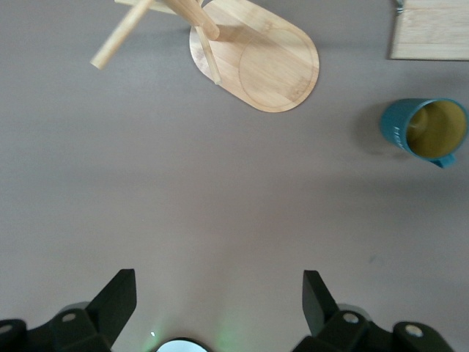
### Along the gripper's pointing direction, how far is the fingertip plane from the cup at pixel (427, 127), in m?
0.293

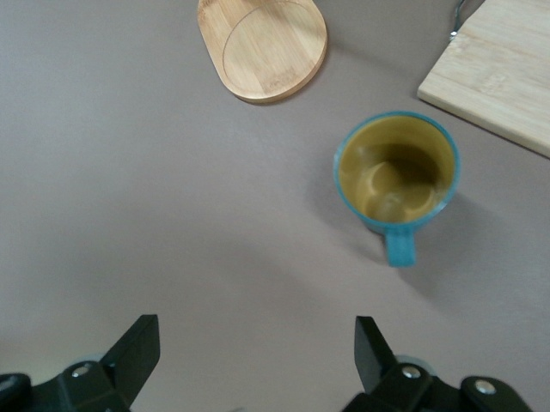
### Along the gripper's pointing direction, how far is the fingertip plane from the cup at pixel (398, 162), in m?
0.158

